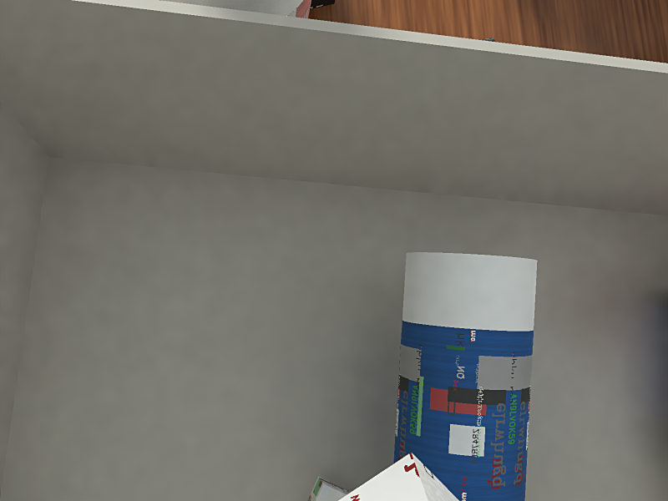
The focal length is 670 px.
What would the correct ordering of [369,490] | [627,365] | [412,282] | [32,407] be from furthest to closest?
[627,365] > [32,407] > [412,282] > [369,490]

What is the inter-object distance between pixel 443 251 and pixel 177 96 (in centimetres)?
23.1

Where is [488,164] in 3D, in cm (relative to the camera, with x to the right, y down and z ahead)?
(9.9, -5.5, 43.1)

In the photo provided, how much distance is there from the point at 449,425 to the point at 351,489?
0.127m

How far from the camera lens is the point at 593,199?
493 millimetres

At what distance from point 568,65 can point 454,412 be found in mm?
184

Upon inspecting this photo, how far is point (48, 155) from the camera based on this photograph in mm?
465

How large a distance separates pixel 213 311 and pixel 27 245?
0.418 ft

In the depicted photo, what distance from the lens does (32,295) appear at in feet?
1.479

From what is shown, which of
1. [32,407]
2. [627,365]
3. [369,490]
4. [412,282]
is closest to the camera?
[369,490]

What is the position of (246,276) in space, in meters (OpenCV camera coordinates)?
(-0.061, 0.018, 0.472)

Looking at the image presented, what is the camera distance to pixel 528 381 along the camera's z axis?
1.239 ft

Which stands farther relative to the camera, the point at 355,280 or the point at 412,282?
the point at 355,280

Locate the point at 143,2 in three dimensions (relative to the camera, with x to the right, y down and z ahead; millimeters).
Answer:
(-76, -99, 269)

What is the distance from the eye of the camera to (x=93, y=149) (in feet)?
1.467

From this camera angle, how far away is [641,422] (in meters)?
0.492

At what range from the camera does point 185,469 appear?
1.457 feet

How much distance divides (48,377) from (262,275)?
0.508ft

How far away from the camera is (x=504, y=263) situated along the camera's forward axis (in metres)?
0.364

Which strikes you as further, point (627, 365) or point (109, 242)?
point (627, 365)

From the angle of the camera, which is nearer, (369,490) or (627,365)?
(369,490)

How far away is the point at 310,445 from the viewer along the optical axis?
0.457 m

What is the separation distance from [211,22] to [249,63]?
36 millimetres
